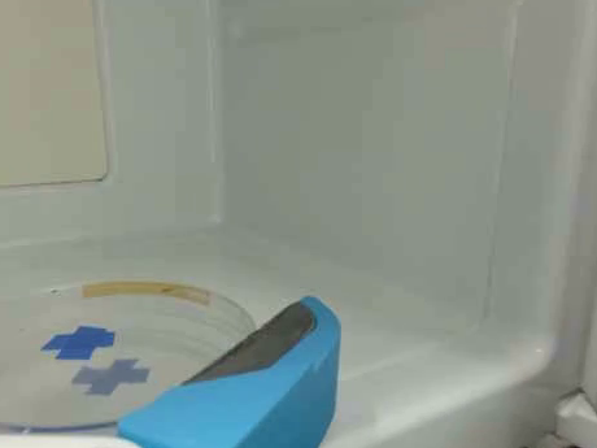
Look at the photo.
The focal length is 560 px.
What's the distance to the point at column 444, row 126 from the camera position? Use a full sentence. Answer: The distance between the lens and the point at column 444, row 126 is 245 millimeters.
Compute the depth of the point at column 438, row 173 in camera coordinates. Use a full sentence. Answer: The depth of the point at column 438, row 173 is 250 millimeters.
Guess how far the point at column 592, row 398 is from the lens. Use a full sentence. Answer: The point at column 592, row 398 sits 218 millimeters from the camera.
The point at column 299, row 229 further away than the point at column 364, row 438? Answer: yep
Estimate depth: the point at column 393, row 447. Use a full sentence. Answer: In this image, the depth of the point at column 393, row 447 is roughly 173 millimeters.
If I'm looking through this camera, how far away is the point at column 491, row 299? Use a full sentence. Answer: The point at column 491, row 299 appears at a camera distance of 232 millimeters.
